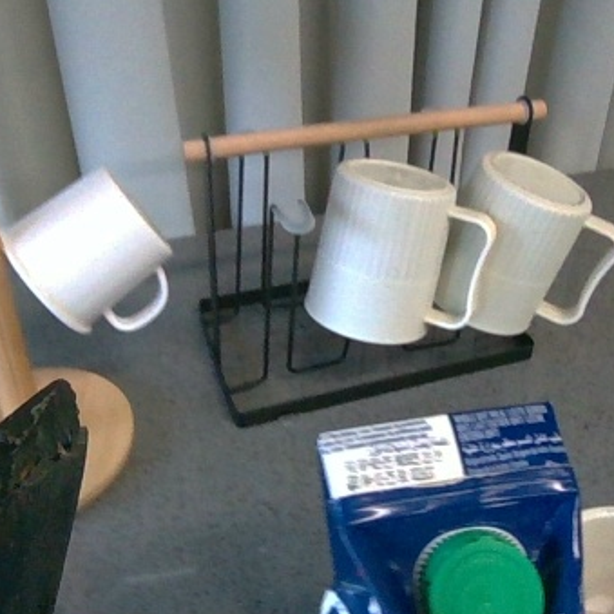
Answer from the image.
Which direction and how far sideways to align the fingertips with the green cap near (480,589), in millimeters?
Right: 37 millimeters.
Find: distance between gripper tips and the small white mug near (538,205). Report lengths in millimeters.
353 millimeters.
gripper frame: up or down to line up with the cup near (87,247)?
Down.
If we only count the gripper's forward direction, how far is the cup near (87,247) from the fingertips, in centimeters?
25.2 centimeters.
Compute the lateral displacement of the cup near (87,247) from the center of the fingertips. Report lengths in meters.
Left: 0.122 meters.
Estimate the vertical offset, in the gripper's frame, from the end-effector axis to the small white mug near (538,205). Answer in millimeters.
Down: 126 millimeters.
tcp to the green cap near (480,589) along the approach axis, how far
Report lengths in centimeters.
3.9 centimeters.
